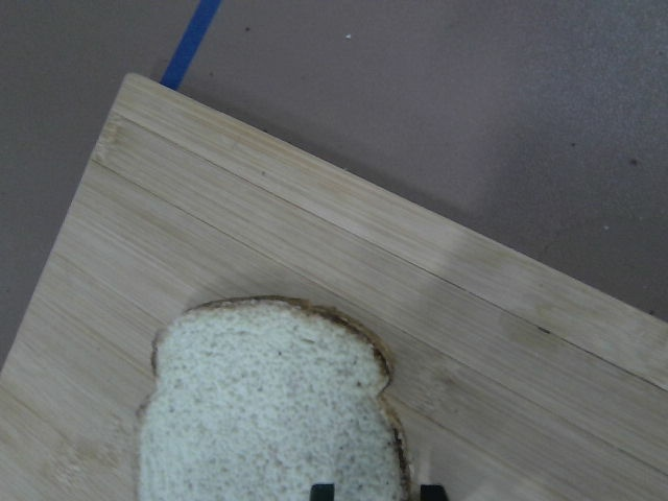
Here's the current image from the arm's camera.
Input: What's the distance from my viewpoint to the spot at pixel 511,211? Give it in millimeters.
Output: 177
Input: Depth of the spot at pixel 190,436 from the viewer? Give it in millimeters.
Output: 174
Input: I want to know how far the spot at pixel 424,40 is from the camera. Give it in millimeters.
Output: 187
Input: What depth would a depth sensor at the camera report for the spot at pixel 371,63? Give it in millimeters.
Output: 192
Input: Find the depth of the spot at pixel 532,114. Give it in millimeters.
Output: 175
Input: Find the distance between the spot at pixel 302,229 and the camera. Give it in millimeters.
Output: 183
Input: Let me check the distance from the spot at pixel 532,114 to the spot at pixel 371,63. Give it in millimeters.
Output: 65
